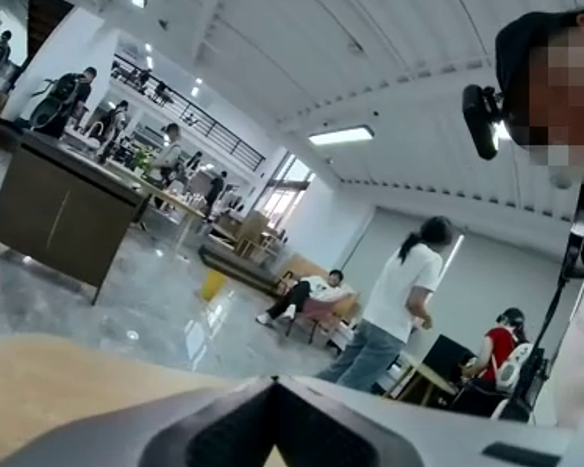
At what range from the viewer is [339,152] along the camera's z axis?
408.5 centimetres

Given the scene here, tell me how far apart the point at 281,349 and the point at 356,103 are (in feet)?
9.478

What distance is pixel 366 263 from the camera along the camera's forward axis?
12.862 feet

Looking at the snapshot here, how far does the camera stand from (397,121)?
262.1 centimetres

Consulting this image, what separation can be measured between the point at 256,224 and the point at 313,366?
9.963 ft

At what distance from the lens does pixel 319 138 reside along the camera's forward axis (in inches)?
135.68

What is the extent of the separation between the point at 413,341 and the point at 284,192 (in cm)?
353.7

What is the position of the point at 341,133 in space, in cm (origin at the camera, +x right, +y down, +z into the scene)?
(64.6, -131.0, 300.1)

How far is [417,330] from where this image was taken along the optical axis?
2.746m

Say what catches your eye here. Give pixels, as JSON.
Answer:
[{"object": "table", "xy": [21, 399]}]

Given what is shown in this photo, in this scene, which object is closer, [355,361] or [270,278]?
[355,361]

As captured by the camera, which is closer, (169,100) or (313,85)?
(313,85)

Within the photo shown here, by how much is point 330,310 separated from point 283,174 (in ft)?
9.908

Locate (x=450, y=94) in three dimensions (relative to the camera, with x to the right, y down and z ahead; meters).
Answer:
(1.318, -1.182, 1.673)

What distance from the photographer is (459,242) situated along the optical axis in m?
2.963

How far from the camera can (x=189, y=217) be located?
2766mm

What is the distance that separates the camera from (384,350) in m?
1.129

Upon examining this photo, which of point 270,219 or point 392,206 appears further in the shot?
point 270,219
